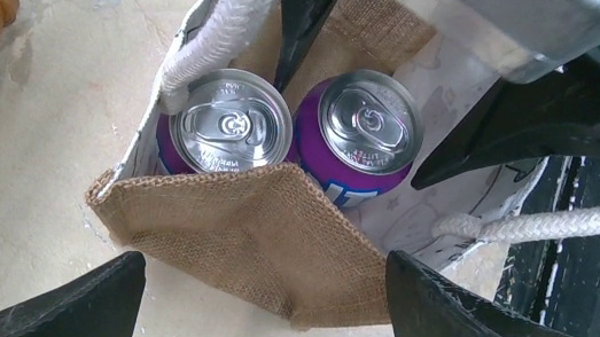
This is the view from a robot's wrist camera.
(1) Tell me whether the purple can at (358,128) is left or right of the end effector. Answer in a sentence.
Solution: Measured against the claw, the purple can at (358,128) lies right.
(2) sideways offset the bag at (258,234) vs gripper
Answer in a sentence.
Solution: The lateral offset of the bag from the gripper fingertips is 0.3 inches to the left.
(3) how far away is the bag from the camera in this shot
Answer in a sentence.
Solution: From where the picture was taken, the bag is about 9.3 inches away.
(4) Distance the end effector must still advance to draw level with the purple can at (358,128)? Answer in a sentence.
Solution: The approach depth from the fingertips to the purple can at (358,128) is about 3.2 inches.
